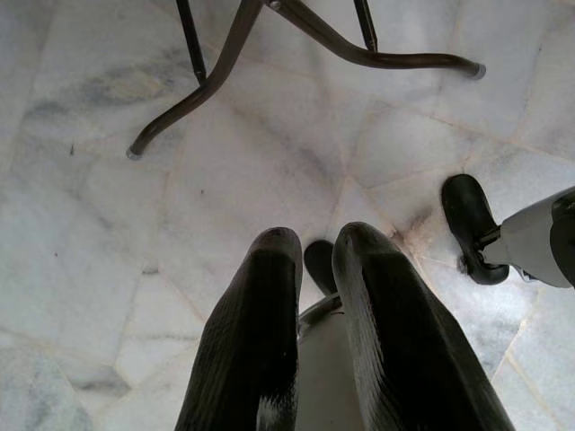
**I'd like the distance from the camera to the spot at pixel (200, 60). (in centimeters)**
55.0 centimeters.

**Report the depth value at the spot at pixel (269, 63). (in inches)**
26.1 inches.

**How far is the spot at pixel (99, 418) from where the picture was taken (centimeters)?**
70.8 centimeters.

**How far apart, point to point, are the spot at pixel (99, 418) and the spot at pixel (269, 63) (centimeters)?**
75.8 centimeters.

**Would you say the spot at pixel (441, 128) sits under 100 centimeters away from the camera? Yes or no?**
Yes.

